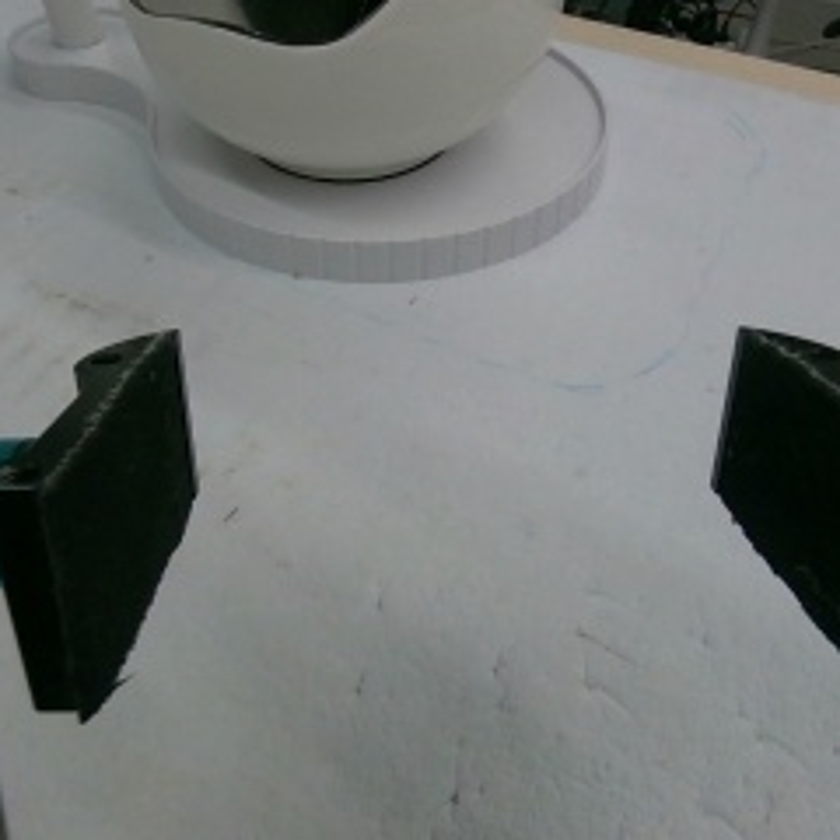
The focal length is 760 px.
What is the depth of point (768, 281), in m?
0.23
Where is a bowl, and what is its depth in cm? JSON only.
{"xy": [344, 89], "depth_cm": 19.7}
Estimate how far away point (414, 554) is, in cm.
17.3
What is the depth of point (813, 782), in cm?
14.1
